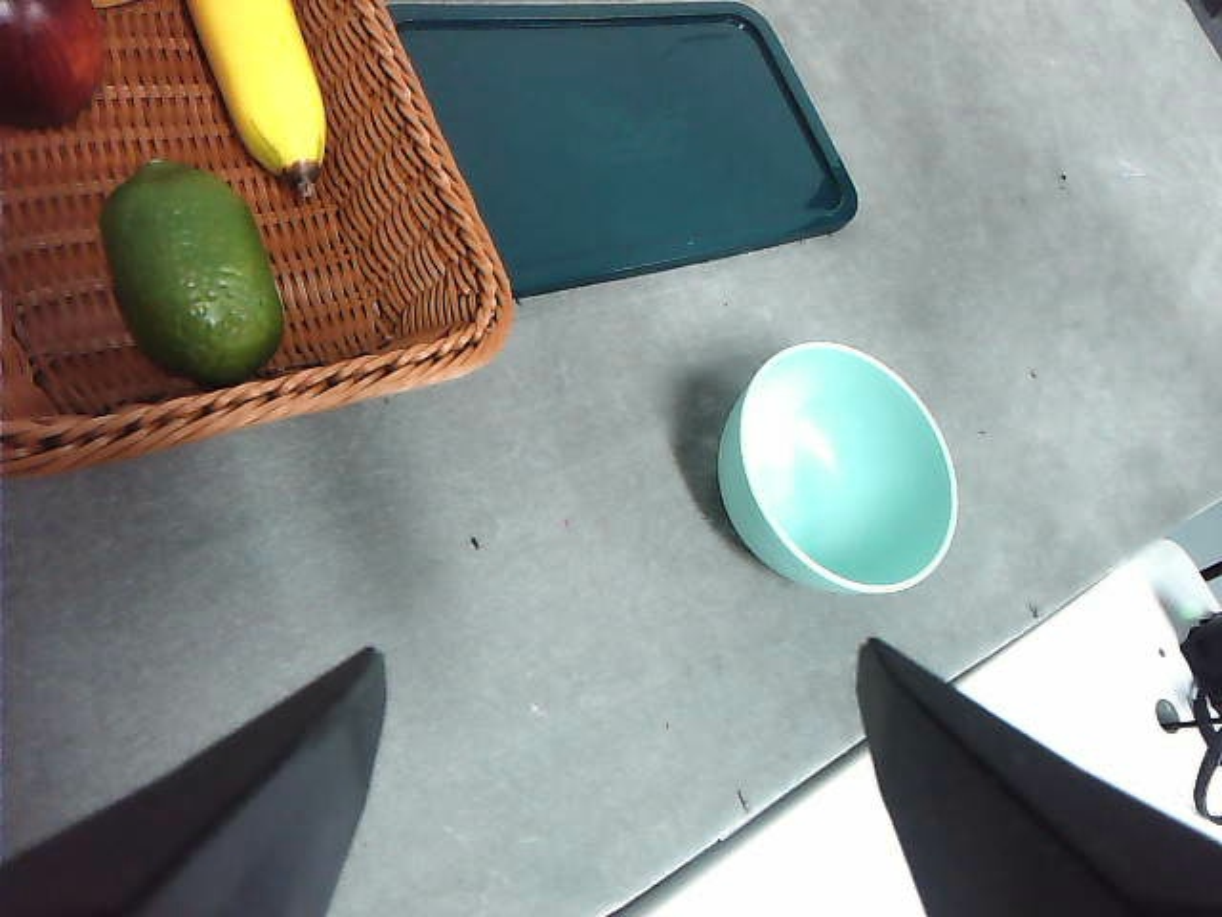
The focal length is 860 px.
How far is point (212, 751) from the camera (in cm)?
9.2
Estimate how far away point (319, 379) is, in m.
0.292
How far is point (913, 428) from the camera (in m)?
0.431
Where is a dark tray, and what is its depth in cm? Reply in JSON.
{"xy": [611, 146], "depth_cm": 47.1}
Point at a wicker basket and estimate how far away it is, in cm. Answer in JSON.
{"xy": [411, 249], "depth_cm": 35.7}
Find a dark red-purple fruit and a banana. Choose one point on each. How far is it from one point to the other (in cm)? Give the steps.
Dark red-purple fruit: at (50, 54), depth: about 30.2 cm
Banana: at (256, 77), depth: about 34.2 cm
Gap across the image: about 5.7 cm
Depth gap = 34.2 - 30.2 = 4.0 cm
Total distance = sqrt(gap across the image^2 + depth gap^2) = sqrt(5.7^2 + 4.0^2) = 7.0 cm
